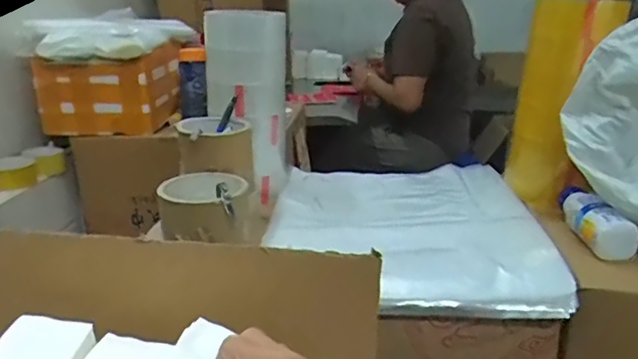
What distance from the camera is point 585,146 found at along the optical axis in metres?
0.585

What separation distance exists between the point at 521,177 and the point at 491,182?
48 mm

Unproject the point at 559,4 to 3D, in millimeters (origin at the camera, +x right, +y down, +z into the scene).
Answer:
(285, -207, 633)

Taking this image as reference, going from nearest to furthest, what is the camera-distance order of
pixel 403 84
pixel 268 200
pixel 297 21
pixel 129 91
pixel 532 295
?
1. pixel 532 295
2. pixel 268 200
3. pixel 129 91
4. pixel 403 84
5. pixel 297 21

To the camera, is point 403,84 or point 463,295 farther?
point 403,84

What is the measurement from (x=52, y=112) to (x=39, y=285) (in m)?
0.806

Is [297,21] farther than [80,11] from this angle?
Yes

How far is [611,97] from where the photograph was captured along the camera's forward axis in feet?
1.829

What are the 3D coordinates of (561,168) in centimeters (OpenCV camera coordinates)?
(32.5, -1.5, 71.6)

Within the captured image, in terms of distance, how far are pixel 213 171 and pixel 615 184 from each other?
0.458 metres

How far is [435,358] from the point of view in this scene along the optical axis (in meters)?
0.589

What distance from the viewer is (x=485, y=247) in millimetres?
592

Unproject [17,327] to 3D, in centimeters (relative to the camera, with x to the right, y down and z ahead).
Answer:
(-24.6, 12.1, 43.7)

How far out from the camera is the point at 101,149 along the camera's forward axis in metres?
1.188

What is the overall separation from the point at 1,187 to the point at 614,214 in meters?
1.106

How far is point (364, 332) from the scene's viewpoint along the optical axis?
468 millimetres

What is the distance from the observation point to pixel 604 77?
57.1cm

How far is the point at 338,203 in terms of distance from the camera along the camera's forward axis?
0.778m

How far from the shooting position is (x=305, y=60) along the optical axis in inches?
88.59

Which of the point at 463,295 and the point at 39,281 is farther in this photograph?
the point at 463,295

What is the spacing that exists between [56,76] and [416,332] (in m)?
0.962

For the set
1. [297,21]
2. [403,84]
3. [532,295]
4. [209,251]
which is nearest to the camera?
[209,251]

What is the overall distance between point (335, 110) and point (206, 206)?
129.4 centimetres
